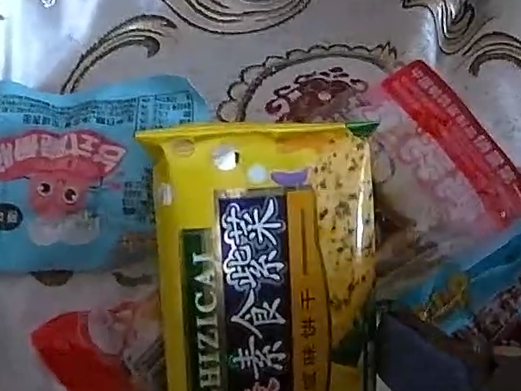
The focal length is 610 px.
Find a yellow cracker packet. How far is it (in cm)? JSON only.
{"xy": [265, 213], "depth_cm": 13.9}
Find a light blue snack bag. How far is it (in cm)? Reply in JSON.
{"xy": [44, 179], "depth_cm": 17.9}
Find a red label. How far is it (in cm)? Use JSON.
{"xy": [425, 97], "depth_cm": 17.7}
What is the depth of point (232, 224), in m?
0.138
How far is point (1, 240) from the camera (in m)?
0.176
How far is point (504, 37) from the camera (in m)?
0.191
